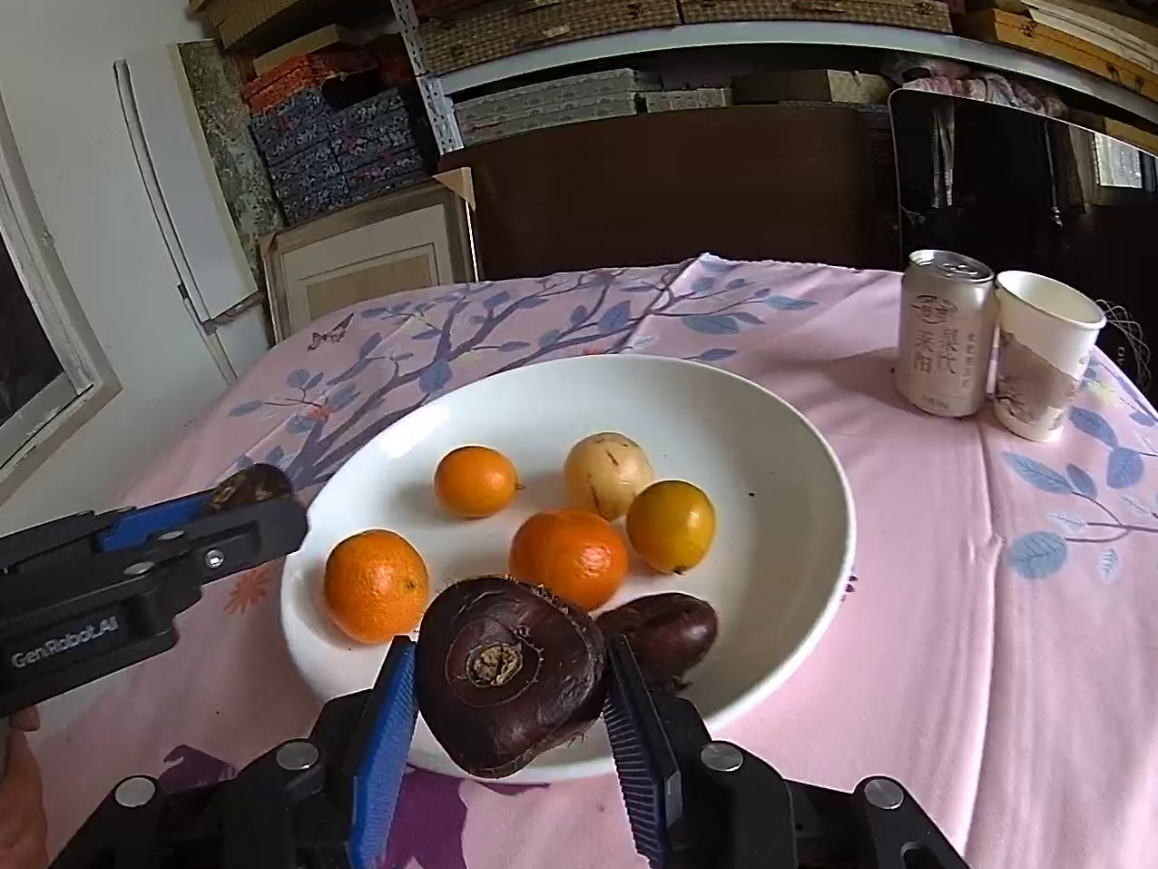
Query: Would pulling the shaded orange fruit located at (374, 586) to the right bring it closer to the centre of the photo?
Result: Yes.
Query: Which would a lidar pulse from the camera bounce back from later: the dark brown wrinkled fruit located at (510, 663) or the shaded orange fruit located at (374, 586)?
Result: The shaded orange fruit.
